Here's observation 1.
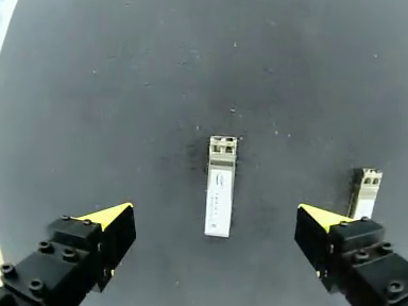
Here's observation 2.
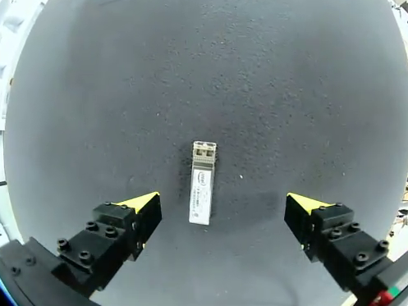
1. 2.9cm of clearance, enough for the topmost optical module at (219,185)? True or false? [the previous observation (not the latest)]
True
